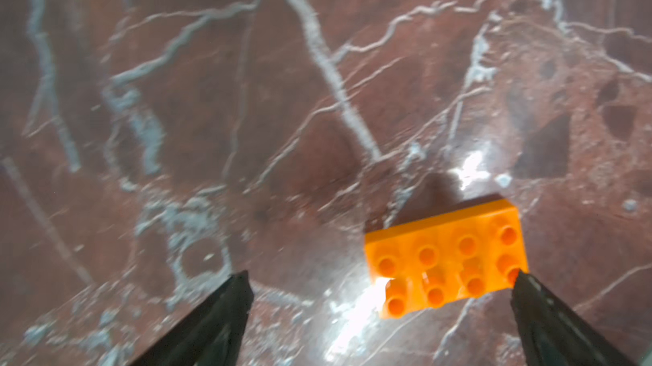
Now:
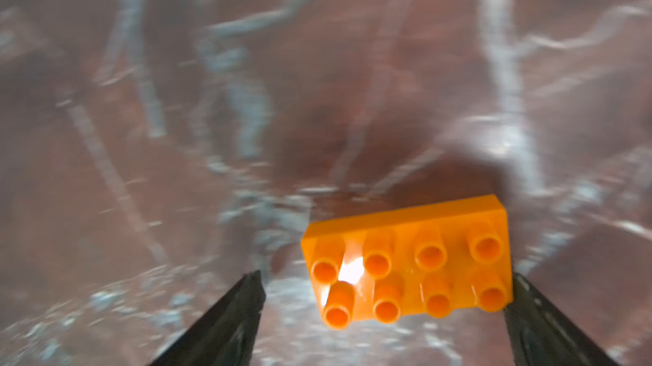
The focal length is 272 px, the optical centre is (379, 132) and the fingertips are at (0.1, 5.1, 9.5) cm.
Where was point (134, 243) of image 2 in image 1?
[62, 271]
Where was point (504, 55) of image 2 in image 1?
[326, 62]
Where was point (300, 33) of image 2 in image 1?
[178, 71]
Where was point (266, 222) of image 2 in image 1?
[175, 227]
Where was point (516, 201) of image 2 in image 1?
[367, 168]
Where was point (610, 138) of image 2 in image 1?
[418, 107]
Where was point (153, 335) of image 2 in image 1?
[85, 361]
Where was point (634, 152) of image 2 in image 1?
[437, 114]
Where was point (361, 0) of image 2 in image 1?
[218, 41]
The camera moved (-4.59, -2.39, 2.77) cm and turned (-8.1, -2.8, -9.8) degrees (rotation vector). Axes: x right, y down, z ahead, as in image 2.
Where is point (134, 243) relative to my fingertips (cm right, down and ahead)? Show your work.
Match in image 1: (62, 271)
Lens distortion: small
Corrected for the turn = (62, 271) rotated by (8.1, 2.8, 9.8) degrees = (91, 172)
Parallax in y = 172 - 243 = -71 px
Pixels from centre = 172 - 132 = 40 px
Depth = (focal length * move down - pixels from centre * move ahead) / parallax = (272 * (-2.39) - 40 * 2.77) / (-71) = (-650.08 - 110.8) / (-71) = -760.88 / (-71) = 10.7 cm
Right of the camera: about -9.7 cm
Down from the camera: about 4.1 cm
From the fingertips = (right, down, depth) - fingertips = (-9.7, 4.1, 10.7) - (0.1, 5.1, 9.5) = (-9.8, -1.0, 1.2) cm
Would closing now pinch that exact spot? no
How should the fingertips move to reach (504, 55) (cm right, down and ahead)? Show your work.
Match in image 1: (326, 62)
Lens distortion: small
Corrected for the turn = (326, 62) rotated by (8.1, 2.8, 9.8) degrees = (354, 13)
Parallax in x = 354 - 504 = -150 px
Pixels from centre = 354 - 379 = -25 px
Depth = (focal length * move right - pixels from centre * move ahead) / parallax = (272 * (-4.59) - (-25) * 2.77) / (-150) = (-1248.48 - (-69.25)) / (-150) = -1179.23 / (-150) = 7.9 cm
Right of the camera = (x - centre x) * depth / focal length = (504 - 379) * 7.9 / 272 = 3.6 cm
Down from the camera = (y - centre y) * depth / focal length = (55 - 132) * 7.9 / 272 = -2.2 cm
From the fingertips = (right, down, depth) - fingertips = (3.6, -2.2, 7.9) - (0.1, 5.1, 9.5) = (3.5, -7.3, -1.6) cm
Would closing now pinch that exact spot? no
